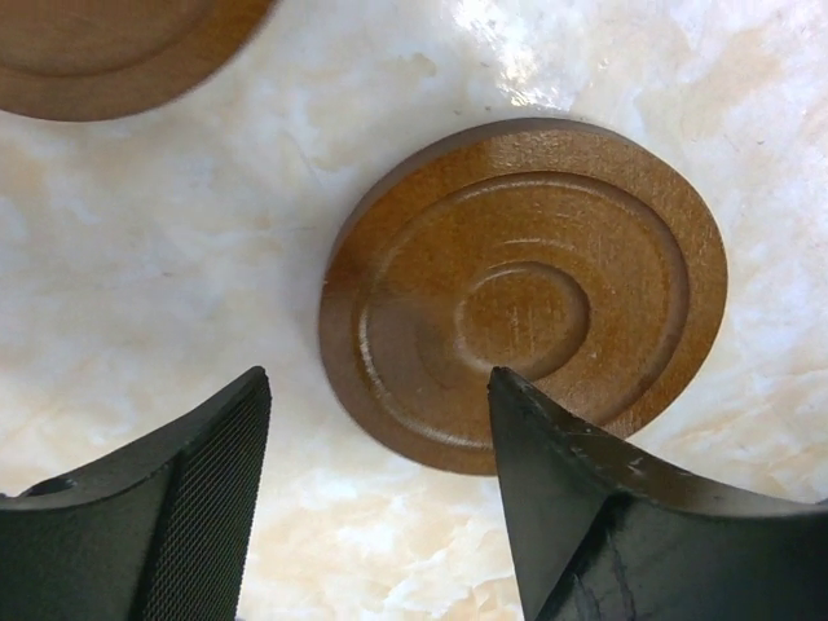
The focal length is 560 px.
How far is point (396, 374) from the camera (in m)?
0.16
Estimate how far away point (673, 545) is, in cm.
5.8
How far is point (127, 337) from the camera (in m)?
0.16
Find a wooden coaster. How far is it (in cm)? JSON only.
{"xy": [528, 258], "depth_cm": 14.1}
